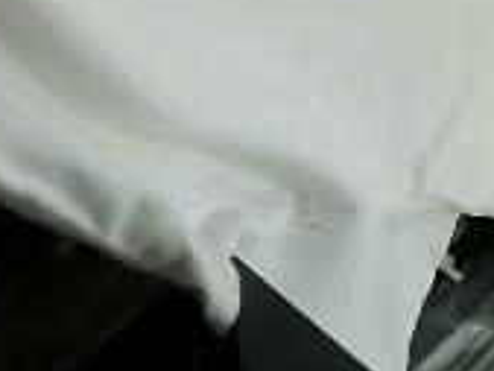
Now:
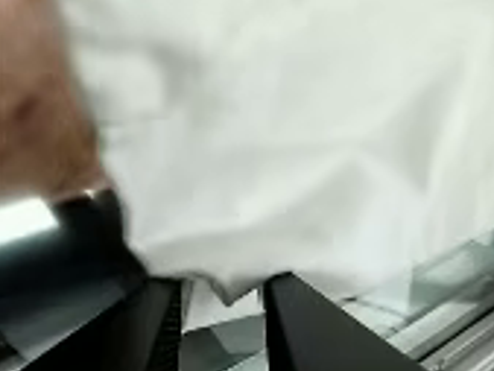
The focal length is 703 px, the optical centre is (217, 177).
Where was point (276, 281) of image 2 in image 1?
on the gripper
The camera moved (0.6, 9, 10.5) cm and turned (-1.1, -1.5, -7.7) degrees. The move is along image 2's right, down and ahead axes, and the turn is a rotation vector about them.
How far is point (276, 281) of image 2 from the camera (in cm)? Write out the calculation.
In image 1: it moves with the camera, so can't triangulate
Depth ≈ 15.5 cm
